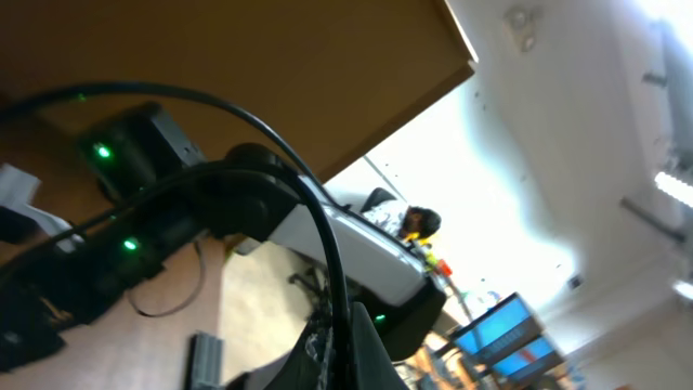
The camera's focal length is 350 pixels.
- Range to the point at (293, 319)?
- Approx. 2.53 metres.
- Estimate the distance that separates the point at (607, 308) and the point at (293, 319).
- Approx. 4.12 metres.
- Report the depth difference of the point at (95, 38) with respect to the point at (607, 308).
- Approx. -3.69 metres.
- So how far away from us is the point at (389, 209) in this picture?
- Approx. 2.73 metres.
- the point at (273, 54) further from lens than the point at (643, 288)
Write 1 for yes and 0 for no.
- 0
